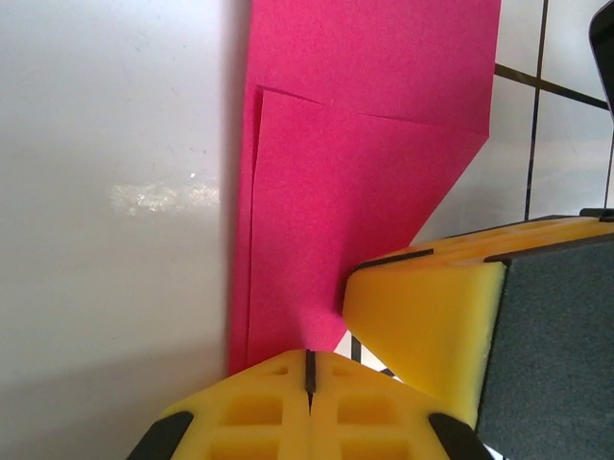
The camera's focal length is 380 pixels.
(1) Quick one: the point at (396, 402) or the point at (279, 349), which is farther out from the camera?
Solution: The point at (279, 349)
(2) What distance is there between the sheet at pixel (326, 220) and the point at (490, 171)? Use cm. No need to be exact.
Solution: 8 cm
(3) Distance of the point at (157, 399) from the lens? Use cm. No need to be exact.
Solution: 8 cm
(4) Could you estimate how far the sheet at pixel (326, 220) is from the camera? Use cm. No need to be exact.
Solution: 9 cm
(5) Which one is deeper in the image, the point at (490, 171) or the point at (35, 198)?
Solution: The point at (490, 171)
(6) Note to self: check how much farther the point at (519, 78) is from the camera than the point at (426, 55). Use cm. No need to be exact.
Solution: 3 cm
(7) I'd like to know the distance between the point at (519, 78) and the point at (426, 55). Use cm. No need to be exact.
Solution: 6 cm
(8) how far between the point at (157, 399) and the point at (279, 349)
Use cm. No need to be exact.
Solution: 3 cm
